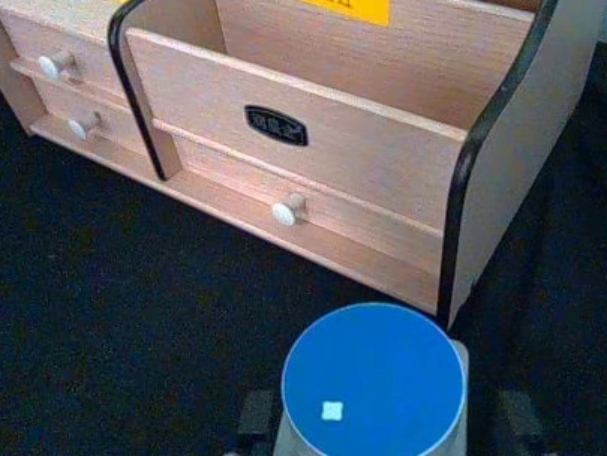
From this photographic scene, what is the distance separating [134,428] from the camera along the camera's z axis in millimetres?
233

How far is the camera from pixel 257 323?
0.26 m

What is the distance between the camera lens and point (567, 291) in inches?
9.66

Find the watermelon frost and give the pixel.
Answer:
(376, 393)

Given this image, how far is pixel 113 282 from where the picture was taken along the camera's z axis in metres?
0.28

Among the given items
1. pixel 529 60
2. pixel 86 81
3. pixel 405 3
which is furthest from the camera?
pixel 86 81

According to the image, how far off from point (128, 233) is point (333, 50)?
0.445 ft

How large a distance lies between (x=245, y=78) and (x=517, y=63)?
102 mm

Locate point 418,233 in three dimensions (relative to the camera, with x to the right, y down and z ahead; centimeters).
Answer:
(4.7, 0.2, 23.6)

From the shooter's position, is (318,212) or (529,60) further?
(318,212)

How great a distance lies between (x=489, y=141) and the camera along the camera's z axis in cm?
18.3

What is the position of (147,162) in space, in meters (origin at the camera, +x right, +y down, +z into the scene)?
(-0.083, -0.035, 0.327)

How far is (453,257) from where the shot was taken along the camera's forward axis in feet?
0.67

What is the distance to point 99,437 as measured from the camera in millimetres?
232

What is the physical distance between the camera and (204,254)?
0.29 metres

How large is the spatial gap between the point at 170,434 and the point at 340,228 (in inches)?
4.37

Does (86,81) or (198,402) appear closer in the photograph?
(198,402)

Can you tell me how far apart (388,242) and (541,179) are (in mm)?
99
